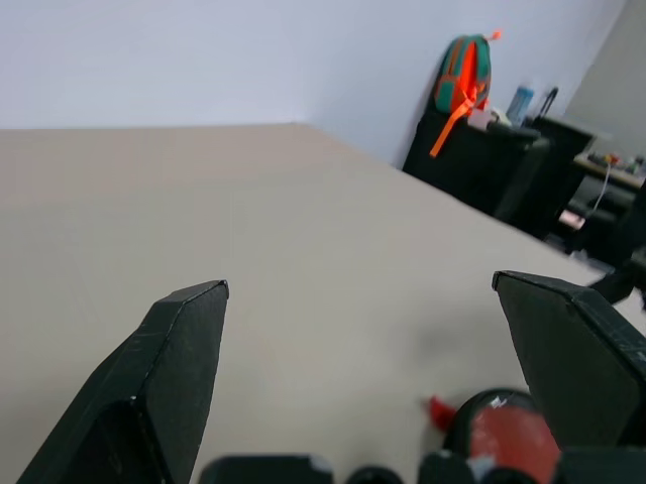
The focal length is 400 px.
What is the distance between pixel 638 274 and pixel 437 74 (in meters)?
0.997

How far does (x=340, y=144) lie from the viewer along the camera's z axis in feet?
2.753

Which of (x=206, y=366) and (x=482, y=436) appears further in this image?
(x=482, y=436)

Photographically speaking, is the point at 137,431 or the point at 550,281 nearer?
the point at 137,431

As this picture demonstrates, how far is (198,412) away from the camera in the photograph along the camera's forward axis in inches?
3.08

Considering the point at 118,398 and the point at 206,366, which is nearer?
the point at 118,398

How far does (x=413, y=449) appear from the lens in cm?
26.1

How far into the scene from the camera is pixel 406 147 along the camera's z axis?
4.017ft

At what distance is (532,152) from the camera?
107.2 cm

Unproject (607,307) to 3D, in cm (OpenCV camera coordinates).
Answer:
(5.3, 1.1, 7.3)

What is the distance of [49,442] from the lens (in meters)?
0.054

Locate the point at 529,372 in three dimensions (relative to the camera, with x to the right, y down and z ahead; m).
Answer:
(0.047, 0.029, 0.090)

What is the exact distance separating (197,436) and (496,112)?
1.245 meters

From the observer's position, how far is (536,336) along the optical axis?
3.38 inches

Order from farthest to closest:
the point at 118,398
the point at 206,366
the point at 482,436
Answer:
the point at 482,436
the point at 206,366
the point at 118,398

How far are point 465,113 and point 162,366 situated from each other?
3.900ft

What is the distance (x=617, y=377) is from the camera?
0.063 metres

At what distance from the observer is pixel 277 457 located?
2.06 inches

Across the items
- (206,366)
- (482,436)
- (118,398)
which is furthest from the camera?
(482,436)

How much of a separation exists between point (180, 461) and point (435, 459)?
4.4 cm

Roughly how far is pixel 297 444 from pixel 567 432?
197 millimetres

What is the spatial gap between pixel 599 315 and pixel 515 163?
43.09 inches

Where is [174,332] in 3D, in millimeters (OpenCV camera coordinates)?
(-27, 16, 71)
